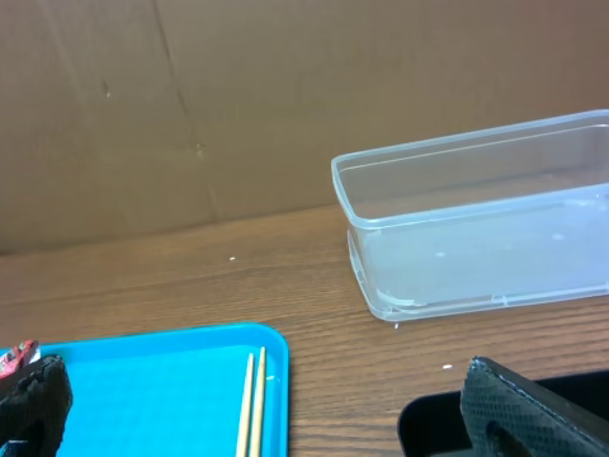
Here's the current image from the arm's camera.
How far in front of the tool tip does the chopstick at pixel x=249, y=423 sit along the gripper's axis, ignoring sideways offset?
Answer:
14.2cm
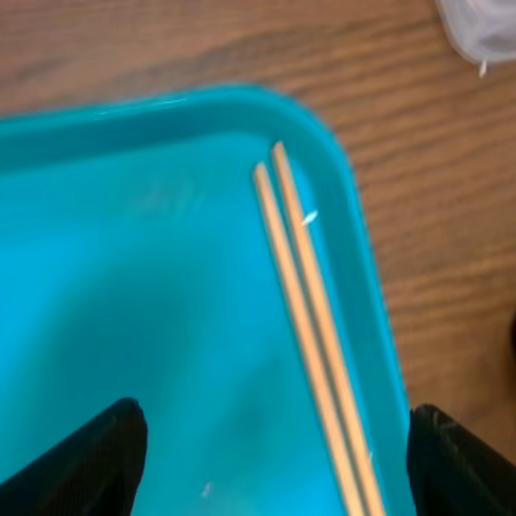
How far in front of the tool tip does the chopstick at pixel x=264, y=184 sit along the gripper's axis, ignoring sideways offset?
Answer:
11.8cm
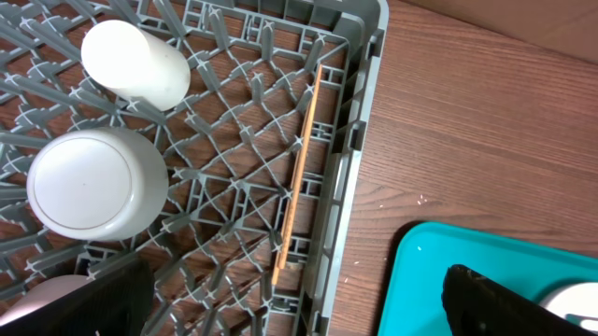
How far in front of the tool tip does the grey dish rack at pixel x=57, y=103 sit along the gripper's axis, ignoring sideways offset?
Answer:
25.0cm
